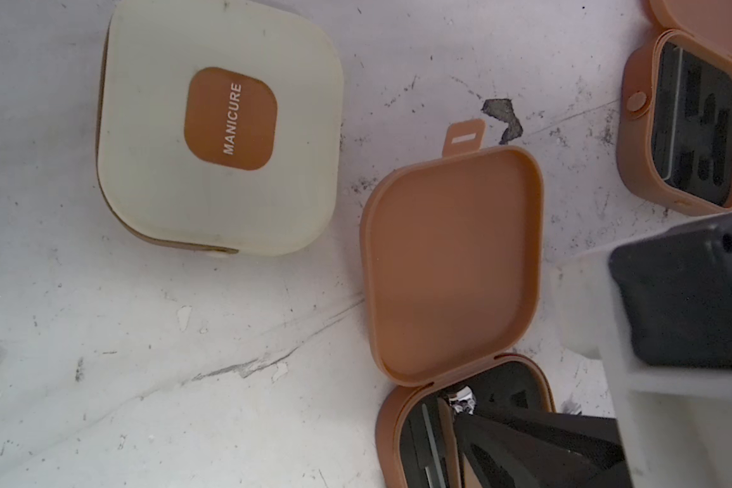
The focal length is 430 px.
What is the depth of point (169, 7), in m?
0.185
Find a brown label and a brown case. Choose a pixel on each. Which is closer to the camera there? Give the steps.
Brown label: pixel (229, 106), depth ≈ 19.2 cm
Brown case: pixel (453, 214), depth ≈ 22.2 cm
Compare the depths: 19.2 < 22.2
Answer: brown label
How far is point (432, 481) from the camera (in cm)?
23.3
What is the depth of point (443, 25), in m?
0.260
